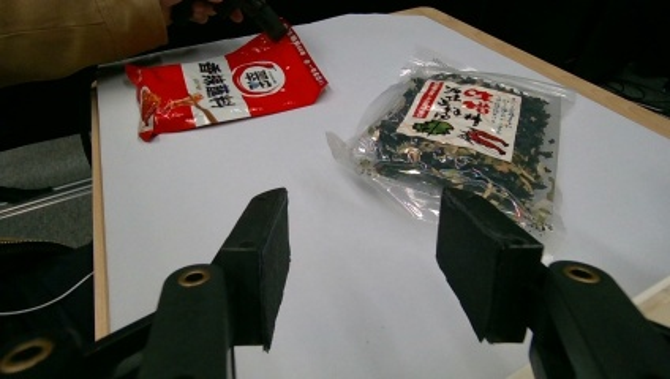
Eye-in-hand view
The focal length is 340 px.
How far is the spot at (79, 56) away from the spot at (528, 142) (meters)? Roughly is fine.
0.49

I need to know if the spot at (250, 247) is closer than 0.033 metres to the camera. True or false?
false

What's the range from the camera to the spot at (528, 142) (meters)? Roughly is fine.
0.30

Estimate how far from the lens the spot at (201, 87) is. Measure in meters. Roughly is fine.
0.40

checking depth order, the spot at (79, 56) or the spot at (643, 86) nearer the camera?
spot at (79, 56)

